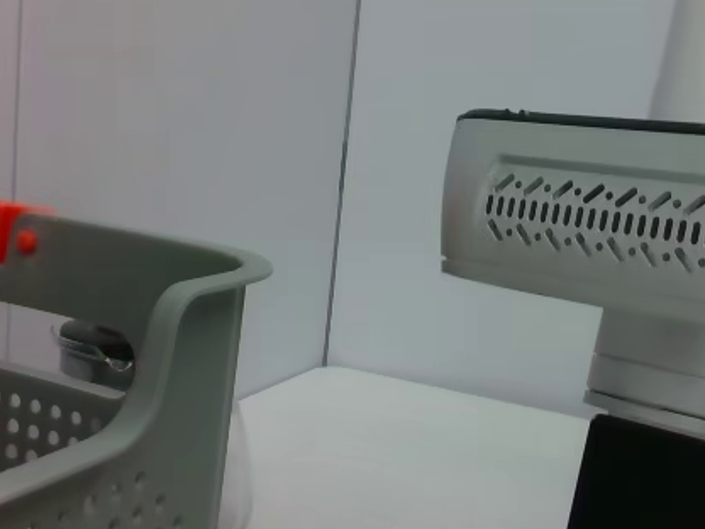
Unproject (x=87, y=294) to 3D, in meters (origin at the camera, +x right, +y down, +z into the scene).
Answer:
(-0.098, 0.011, 0.390)

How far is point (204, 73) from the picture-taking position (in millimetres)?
710

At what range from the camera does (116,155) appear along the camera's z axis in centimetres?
64.3

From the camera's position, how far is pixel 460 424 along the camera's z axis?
80.3cm

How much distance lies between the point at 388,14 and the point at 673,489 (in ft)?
2.108

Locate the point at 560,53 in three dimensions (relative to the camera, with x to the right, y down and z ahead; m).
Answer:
(0.169, -0.172, 0.835)

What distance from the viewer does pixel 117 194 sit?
0.649 metres

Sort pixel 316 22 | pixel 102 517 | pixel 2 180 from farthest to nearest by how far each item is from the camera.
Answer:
1. pixel 316 22
2. pixel 2 180
3. pixel 102 517

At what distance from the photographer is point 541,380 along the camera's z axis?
0.873 metres

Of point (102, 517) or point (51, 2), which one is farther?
point (51, 2)

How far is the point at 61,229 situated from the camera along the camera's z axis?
0.395 metres

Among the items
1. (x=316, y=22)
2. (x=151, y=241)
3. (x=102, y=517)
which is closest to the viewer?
(x=102, y=517)

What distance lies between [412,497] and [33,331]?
25.0cm

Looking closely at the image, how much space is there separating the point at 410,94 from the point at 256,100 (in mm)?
167

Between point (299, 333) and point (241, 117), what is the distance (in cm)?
21.6

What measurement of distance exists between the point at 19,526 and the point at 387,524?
384 mm

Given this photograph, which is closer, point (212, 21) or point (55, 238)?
point (55, 238)

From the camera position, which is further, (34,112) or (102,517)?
(34,112)

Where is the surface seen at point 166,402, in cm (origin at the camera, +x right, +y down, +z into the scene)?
(-5.1, 3.8, 29.0)

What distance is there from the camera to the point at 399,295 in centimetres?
91.2

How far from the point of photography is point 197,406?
0.309 m

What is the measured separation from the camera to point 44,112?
584 millimetres

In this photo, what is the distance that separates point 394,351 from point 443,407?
0.094m
